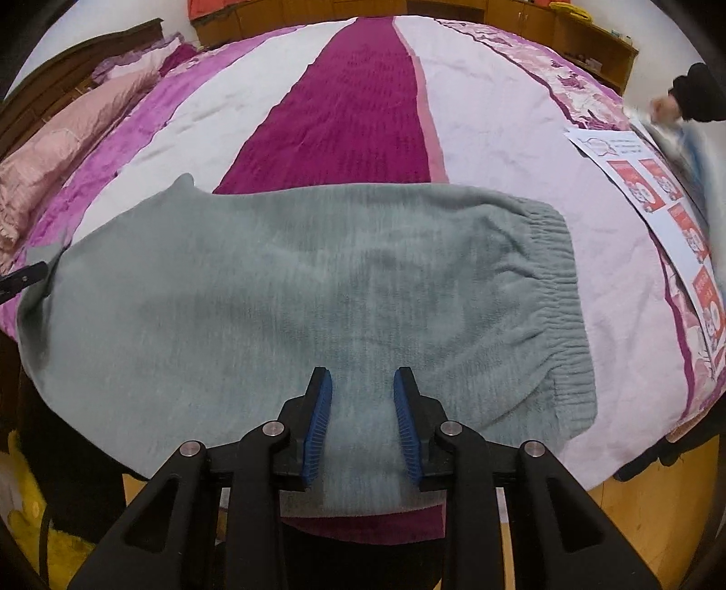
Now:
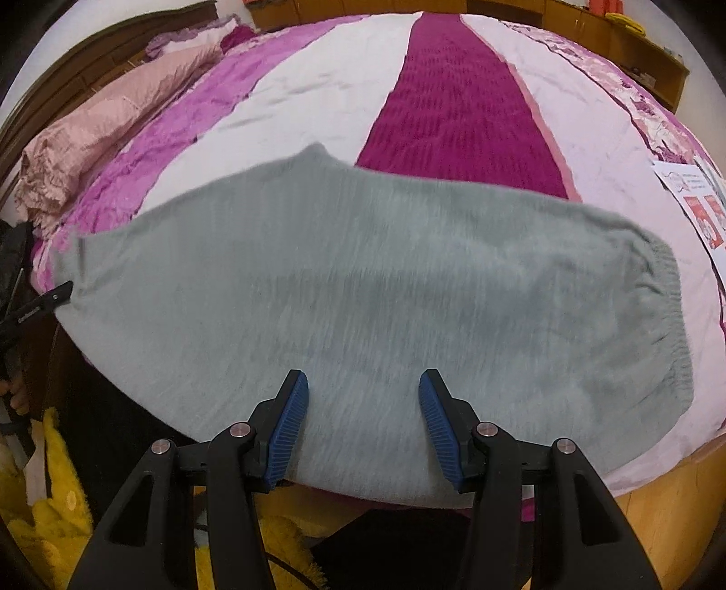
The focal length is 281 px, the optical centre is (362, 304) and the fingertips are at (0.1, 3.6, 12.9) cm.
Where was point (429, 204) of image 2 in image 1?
[255, 218]
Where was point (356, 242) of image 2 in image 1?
[194, 265]
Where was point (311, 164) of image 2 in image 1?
[177, 195]
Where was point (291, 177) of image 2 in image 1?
[161, 211]
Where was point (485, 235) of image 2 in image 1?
[299, 241]
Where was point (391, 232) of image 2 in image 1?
[219, 252]
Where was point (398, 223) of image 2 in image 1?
[228, 241]
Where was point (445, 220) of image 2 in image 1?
[265, 231]
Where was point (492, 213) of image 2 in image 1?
[311, 216]
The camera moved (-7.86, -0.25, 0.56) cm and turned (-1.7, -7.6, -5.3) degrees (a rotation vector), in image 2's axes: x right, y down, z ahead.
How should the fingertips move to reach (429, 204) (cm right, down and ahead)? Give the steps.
Match in image 1: (255, 218)
Lens distortion: too large to triangulate
Depth ≈ 15.5 cm
Right of the camera ≈ 3.9 cm
Down from the camera ≈ -5.9 cm
Offset = (right, down, depth) - fingertips = (3.9, -5.9, 15.5) - (0.1, 3.6, 12.9) = (3.8, -9.5, 2.6) cm
Between the fingers? no
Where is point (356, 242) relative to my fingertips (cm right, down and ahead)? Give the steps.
Match in image 1: (194, 265)
Lens distortion: too large to triangulate
Depth ≈ 15.6 cm
Right of the camera = (x - centre x) · depth / focal length = (356 - 362) · 15.6 / 281 = -0.3 cm
Down from the camera = (y - centre y) · depth / focal length = (242 - 304) · 15.6 / 281 = -3.4 cm
Offset = (right, down, depth) - fingertips = (-0.3, -3.4, 15.6) - (0.1, 3.6, 12.9) = (-0.4, -7.0, 2.7) cm
Between the fingers? no
